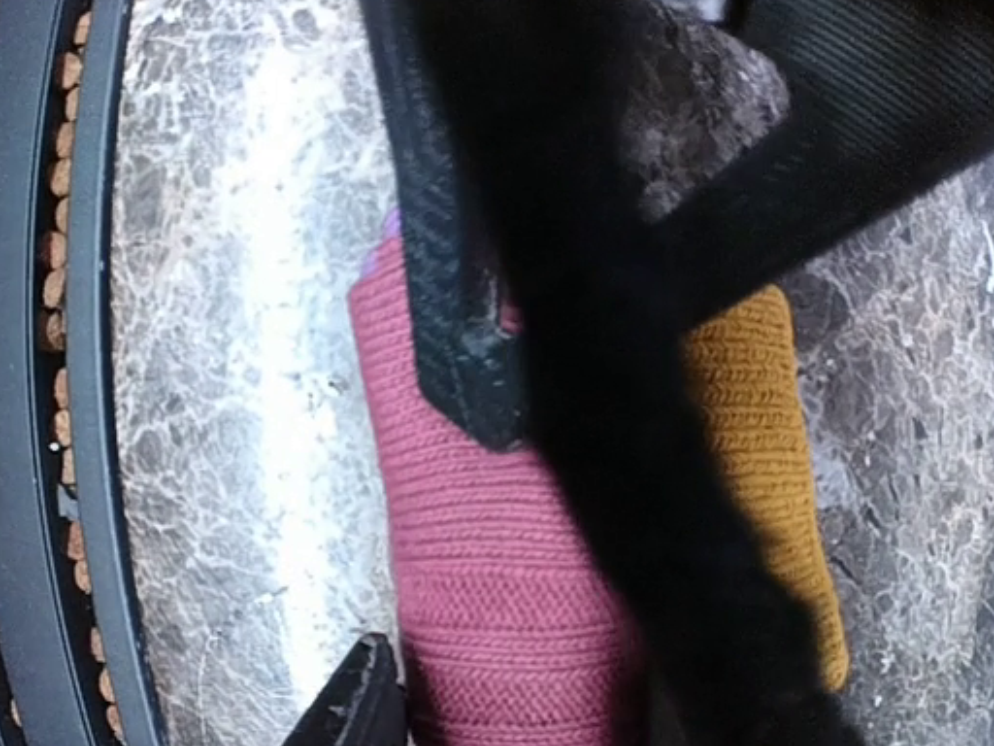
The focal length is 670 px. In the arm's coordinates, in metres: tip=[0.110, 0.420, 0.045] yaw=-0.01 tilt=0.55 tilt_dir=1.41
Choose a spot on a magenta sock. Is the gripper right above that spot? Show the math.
Magenta sock: at (523, 651)
Where the gripper would land: (527, 675)
Gap right in the image ≈ -0.001 m
Gap up in the image ≈ 0.003 m
Image right, in the arm's axes = (cos(yaw), sin(yaw)) = (cos(-0.01), sin(-0.01)) = (1.000, -0.010)
Image up, in the arm's axes = (-sin(yaw), cos(yaw)) = (0.010, 1.000)
Move = gap right × image right + gap up × image up = -0.001 × (1.000, -0.010) + 0.003 × (0.010, 1.000) = (-0.001, 0.003) m
Target = tip + move = (0.110, 0.420) + (-0.001, 0.003) = (0.109, 0.423) m
Distance to move = √((-0.001)² + 0.003²) = 0.003 m
Lined up (within 0.02 m)? 0.003 < 0.02, so yes
